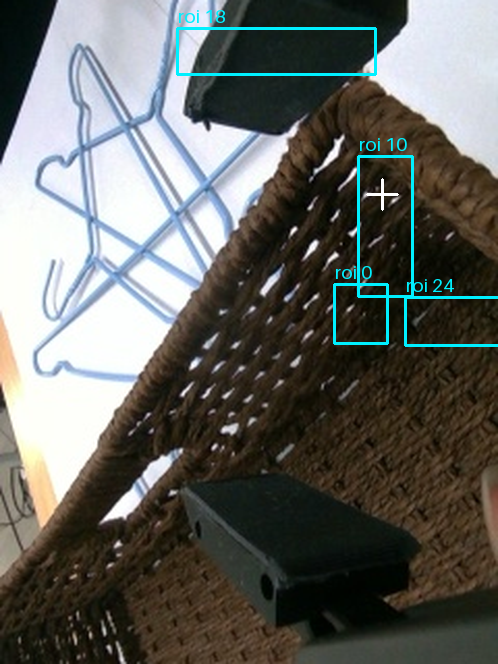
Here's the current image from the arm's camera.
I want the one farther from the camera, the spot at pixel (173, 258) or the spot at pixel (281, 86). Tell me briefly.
The spot at pixel (173, 258) lies farther out.
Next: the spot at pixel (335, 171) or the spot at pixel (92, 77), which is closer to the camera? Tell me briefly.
The spot at pixel (335, 171).
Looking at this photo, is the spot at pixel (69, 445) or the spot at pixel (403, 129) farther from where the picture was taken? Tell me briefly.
The spot at pixel (69, 445) is the more distant one.
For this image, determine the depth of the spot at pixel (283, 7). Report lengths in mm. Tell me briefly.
It's about 70 millimetres away.
